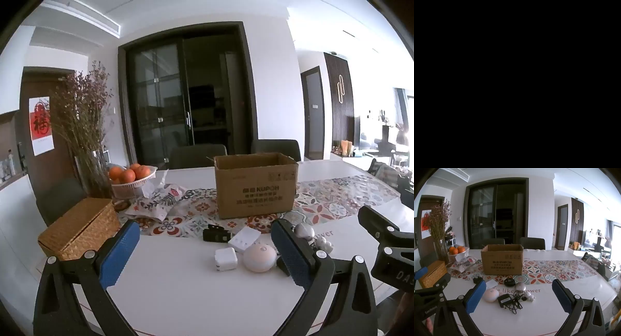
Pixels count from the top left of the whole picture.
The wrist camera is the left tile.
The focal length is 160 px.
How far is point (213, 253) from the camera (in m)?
0.332
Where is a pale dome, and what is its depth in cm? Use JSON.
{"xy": [259, 257], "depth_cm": 26.7}
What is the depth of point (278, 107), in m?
1.505
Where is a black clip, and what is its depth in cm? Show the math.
Pixel: (216, 234)
Opposite edges: (202, 232), (231, 235)
Size in pixels = sqrt((231 - 202)^2 + (235 - 232)^2) = 29 px
Real size: about 6.9 cm
Depth = focal length * real size / size in pixels = 160 * 6.9 / 29 = 38.1 cm
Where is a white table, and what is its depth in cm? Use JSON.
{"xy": [181, 292], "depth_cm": 24.0}
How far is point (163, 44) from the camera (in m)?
1.418
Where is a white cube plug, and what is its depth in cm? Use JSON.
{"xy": [225, 259], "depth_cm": 28.2}
